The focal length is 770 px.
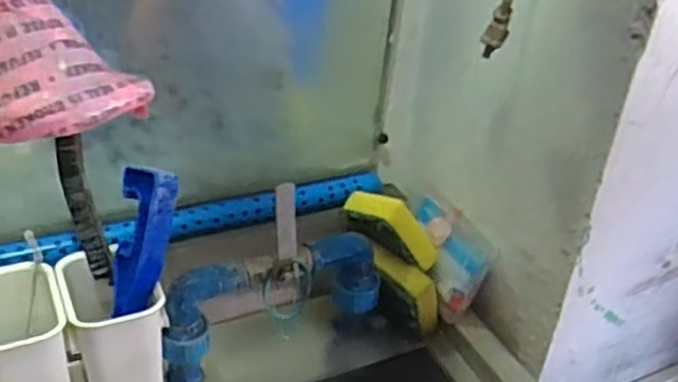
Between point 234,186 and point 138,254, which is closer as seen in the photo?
point 138,254

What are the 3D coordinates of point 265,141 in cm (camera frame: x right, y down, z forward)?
(-7.0, -4.7, 74.5)

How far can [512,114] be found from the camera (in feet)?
2.177

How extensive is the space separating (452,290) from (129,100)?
50.7cm

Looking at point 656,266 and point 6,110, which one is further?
point 656,266

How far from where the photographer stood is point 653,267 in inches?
27.48

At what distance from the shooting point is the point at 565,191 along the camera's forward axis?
616mm

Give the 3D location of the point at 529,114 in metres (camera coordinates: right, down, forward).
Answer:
(0.159, -0.064, 0.642)

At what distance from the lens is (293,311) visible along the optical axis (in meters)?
0.679

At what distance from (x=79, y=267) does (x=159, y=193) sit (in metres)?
0.116

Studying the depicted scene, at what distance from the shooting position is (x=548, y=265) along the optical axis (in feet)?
2.140

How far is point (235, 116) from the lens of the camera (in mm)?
713

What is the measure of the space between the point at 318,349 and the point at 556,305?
232mm

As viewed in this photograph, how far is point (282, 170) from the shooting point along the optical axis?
77.2 cm

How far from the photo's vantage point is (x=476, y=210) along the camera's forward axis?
0.738 meters

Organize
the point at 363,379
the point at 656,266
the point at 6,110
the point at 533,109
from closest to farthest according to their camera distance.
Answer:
the point at 6,110 → the point at 533,109 → the point at 656,266 → the point at 363,379

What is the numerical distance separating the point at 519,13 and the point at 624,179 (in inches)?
6.19

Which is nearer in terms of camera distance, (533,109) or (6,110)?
(6,110)

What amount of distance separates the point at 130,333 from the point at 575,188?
0.366 meters

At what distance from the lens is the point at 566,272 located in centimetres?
63.6

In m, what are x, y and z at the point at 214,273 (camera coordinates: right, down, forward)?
(-0.101, 0.068, 0.630)

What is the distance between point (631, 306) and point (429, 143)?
25.8 centimetres

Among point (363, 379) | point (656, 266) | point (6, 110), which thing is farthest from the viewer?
point (363, 379)
